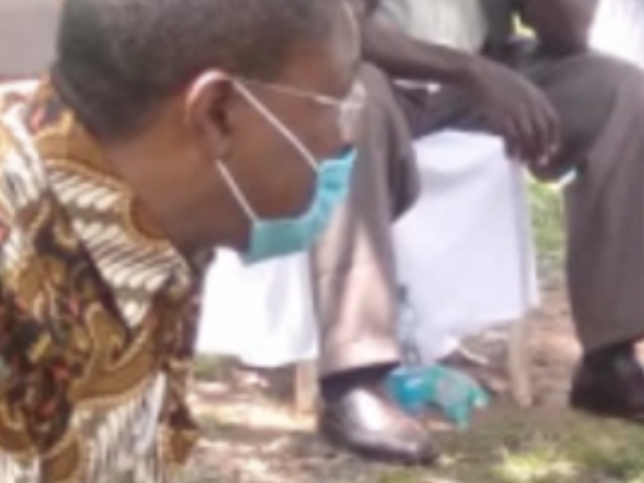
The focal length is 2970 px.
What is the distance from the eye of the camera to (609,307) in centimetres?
674

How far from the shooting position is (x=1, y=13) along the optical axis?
5417mm

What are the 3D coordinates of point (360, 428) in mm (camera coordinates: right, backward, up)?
(82, -6339, -398)

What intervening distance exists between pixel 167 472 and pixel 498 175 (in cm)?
398

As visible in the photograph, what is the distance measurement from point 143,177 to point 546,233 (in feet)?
19.3

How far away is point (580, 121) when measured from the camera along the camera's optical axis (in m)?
6.67

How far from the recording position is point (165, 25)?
2.67 meters

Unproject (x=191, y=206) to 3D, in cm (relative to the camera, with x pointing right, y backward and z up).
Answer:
(-12, -273, 3)

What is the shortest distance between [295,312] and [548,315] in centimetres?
139

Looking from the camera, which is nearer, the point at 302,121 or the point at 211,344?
the point at 302,121

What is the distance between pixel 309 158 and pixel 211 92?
120 mm

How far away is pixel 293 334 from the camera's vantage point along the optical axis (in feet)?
21.8

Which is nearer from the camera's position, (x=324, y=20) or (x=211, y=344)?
(x=324, y=20)

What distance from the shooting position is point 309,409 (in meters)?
6.72

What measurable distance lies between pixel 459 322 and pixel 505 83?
64 centimetres

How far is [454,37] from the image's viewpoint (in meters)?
6.63

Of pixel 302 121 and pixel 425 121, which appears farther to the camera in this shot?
pixel 425 121

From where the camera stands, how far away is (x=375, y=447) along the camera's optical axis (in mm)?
6293

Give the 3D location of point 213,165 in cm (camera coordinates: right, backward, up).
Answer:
(-10, -270, 7)

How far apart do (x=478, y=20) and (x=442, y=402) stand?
859 millimetres

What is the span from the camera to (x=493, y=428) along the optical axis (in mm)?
6682
